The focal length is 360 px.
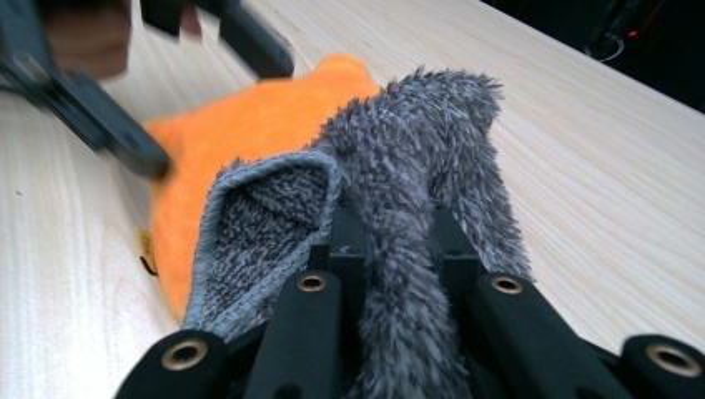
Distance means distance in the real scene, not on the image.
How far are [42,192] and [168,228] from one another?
0.488 feet

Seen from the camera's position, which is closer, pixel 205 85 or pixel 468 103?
pixel 468 103

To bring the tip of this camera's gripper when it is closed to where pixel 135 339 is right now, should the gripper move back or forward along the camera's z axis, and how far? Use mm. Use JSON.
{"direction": "forward", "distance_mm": 48}

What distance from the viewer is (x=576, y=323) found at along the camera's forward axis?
7.59 inches

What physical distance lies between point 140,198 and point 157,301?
0.07 m

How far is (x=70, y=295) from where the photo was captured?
0.17 m

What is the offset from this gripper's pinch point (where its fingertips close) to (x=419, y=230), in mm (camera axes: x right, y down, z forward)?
(6, 0, -33)

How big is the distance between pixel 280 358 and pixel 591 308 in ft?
0.69

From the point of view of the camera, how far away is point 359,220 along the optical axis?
8.4 centimetres

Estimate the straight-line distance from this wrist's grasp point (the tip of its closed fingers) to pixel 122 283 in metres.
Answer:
0.14

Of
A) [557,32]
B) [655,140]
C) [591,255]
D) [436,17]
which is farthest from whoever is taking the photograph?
[557,32]

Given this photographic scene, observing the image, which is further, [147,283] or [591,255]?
[591,255]

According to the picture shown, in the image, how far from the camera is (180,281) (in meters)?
0.12

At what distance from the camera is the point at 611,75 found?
420 mm

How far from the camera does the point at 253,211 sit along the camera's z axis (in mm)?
101

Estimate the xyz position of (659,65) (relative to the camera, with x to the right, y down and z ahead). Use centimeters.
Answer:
(128.9, -56.1, 150.6)

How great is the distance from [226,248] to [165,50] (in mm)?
309

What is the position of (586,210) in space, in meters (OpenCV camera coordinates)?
(0.166, 0.008, 0.255)

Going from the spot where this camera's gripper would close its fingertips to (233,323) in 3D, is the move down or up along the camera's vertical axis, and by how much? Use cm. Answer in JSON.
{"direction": "down", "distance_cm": 2.5}

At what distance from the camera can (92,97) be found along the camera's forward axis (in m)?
0.12

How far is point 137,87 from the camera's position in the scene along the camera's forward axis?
290 mm

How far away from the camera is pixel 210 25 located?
0.38 metres

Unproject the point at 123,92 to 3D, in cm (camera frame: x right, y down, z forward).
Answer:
(-18.0, -8.4, 28.3)

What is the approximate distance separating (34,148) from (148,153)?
0.18 m

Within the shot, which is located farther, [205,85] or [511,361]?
[205,85]

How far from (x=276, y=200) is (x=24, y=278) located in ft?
0.53

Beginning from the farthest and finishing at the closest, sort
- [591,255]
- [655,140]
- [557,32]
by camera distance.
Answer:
[557,32]
[655,140]
[591,255]
